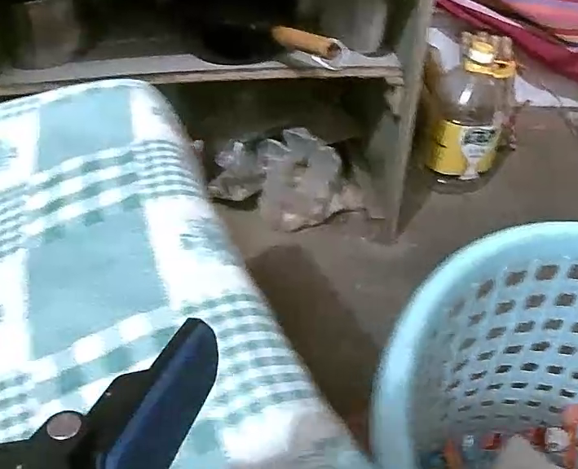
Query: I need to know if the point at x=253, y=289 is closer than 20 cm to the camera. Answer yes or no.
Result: no
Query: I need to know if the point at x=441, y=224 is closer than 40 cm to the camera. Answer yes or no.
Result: no
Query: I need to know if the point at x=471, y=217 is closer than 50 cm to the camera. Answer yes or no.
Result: no
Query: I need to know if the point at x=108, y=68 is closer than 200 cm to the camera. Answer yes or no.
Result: yes
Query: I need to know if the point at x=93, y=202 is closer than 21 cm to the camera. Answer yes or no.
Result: no
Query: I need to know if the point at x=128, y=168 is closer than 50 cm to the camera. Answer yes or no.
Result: yes
